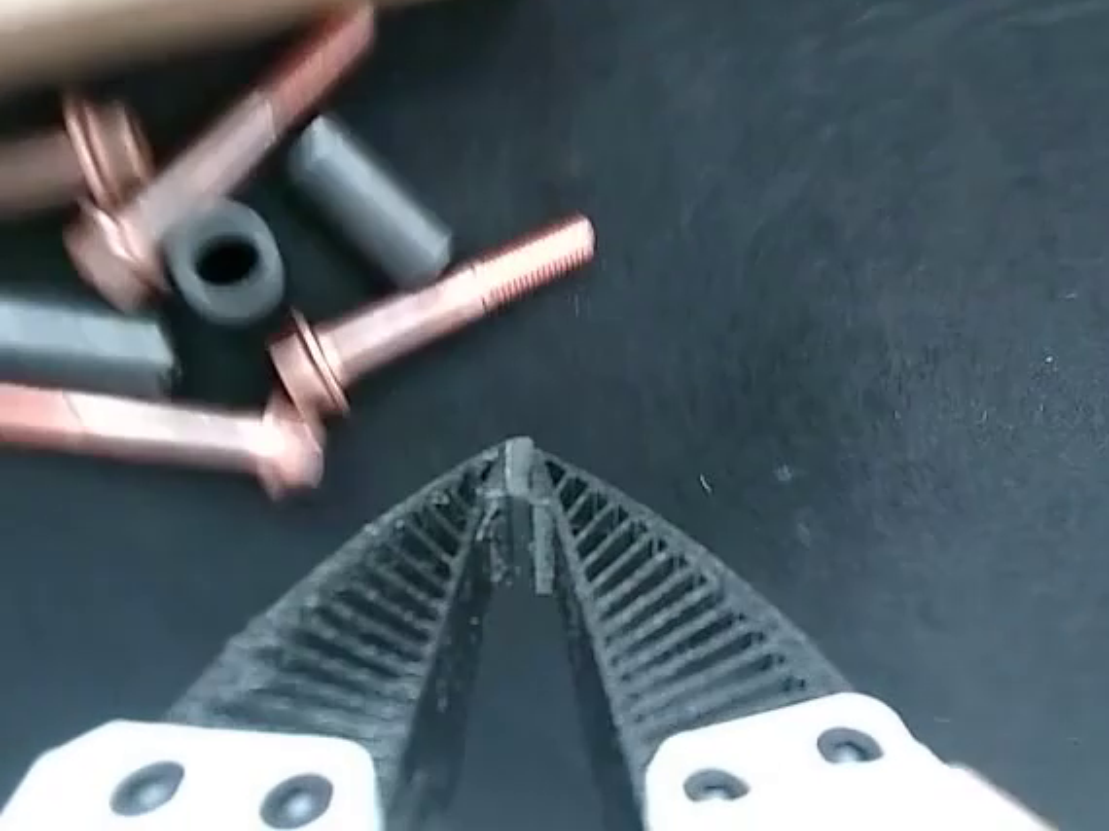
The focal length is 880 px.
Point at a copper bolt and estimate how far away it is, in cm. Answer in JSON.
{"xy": [321, 359], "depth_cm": 18.8}
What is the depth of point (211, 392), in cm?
19.3
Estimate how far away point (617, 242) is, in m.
0.218
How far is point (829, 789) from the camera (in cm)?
7.3
